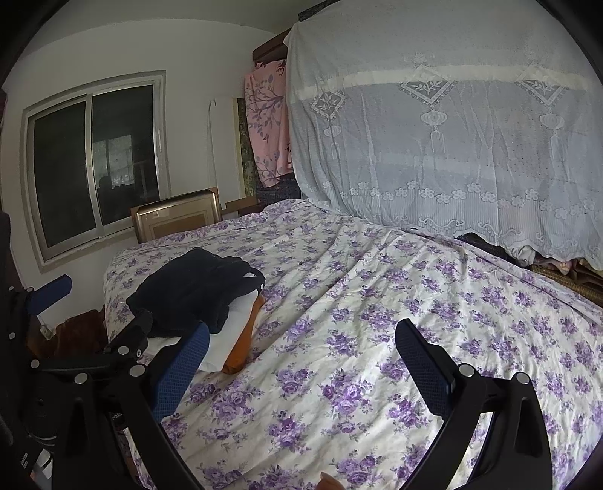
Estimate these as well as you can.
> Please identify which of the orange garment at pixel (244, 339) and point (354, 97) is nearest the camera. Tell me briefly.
The closer one is the orange garment at pixel (244, 339).
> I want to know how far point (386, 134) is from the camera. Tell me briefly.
That's 77.2 centimetres.
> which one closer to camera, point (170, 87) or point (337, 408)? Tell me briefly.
Point (337, 408) is in front.
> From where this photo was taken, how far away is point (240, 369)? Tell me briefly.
I'd estimate 32.8 centimetres.
